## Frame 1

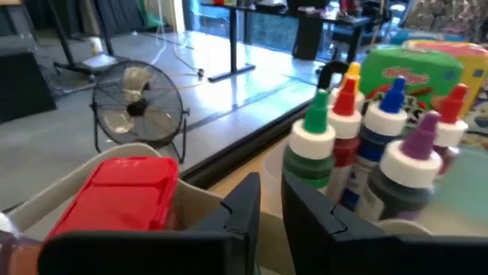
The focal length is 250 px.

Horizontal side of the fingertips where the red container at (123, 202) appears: left
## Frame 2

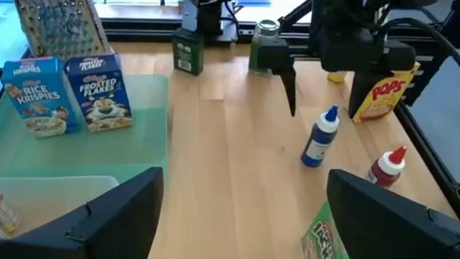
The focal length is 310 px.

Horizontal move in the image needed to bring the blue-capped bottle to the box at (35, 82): left.
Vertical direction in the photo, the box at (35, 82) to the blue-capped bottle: down.
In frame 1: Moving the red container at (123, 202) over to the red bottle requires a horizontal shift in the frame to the right.
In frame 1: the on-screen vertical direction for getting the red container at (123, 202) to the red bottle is up
